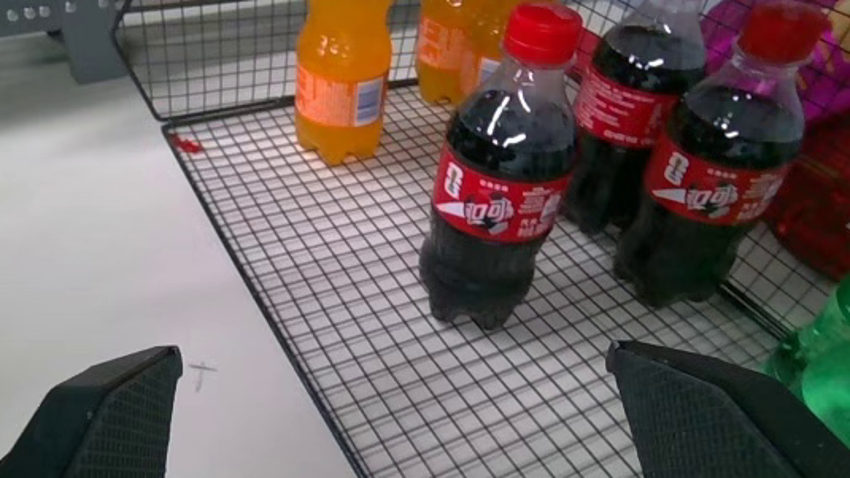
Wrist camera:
Give me the depth of the cola bottle at column 509, row 140. Use mm. That's 270 mm.
How much does the cola bottle at column 509, row 140 measure along its longest side? Use mm. Around 151 mm, longest side.
What gripper opening do I need for the cola bottle at column 509, row 140? Use mm. Close to 58 mm.
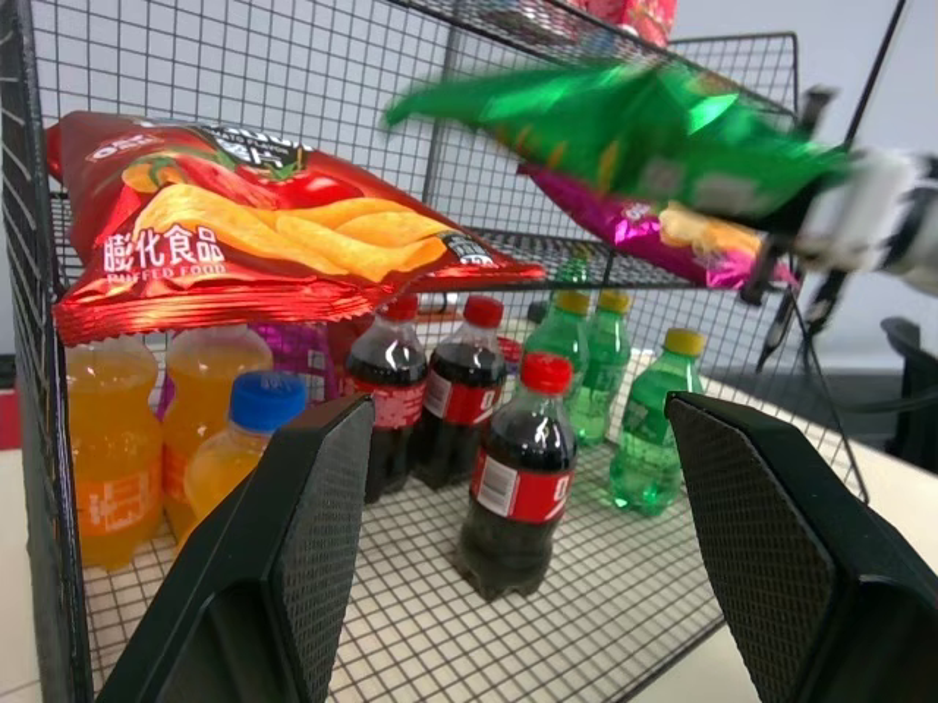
Give me the depth of the cola bottle at column 522, row 476. Use mm. That's 324 mm.
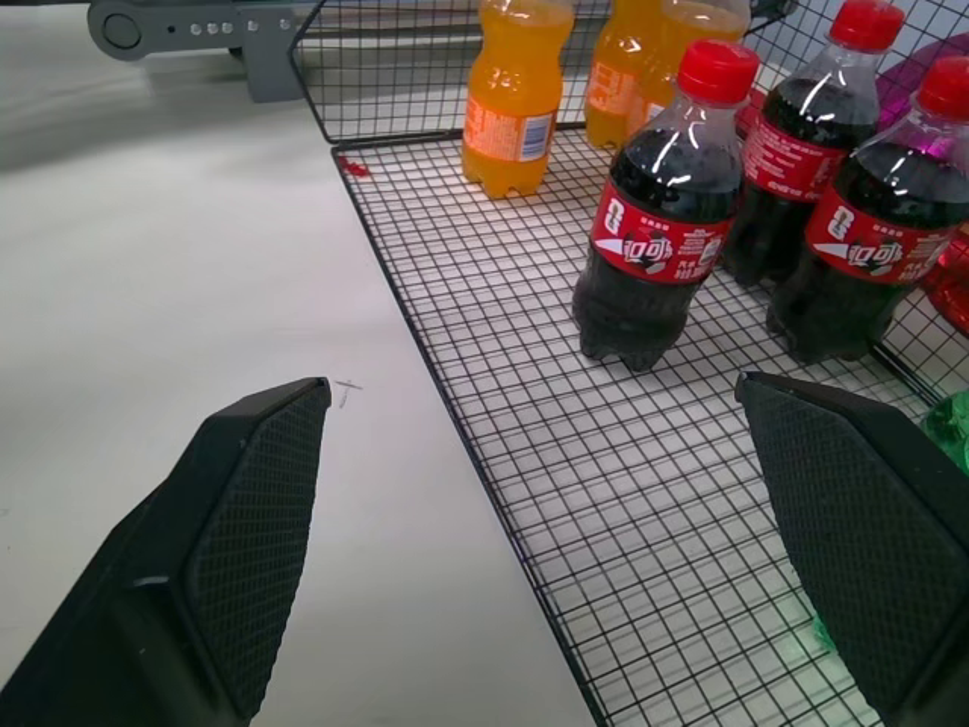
Give me the depth of the cola bottle at column 671, row 196. Use mm. That's 256 mm.
